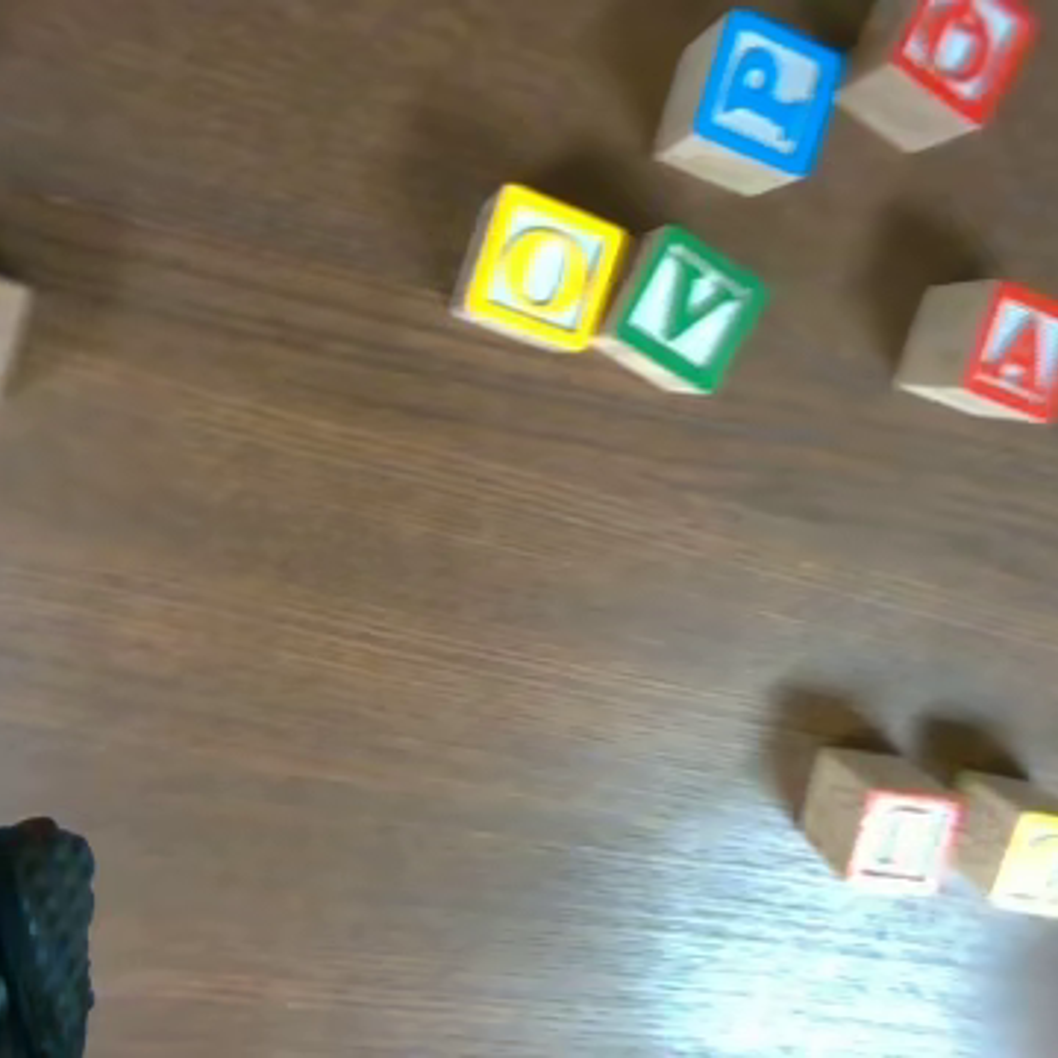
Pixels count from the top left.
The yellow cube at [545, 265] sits 21.9 cm from the camera.
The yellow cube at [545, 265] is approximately 3.3 cm in width.
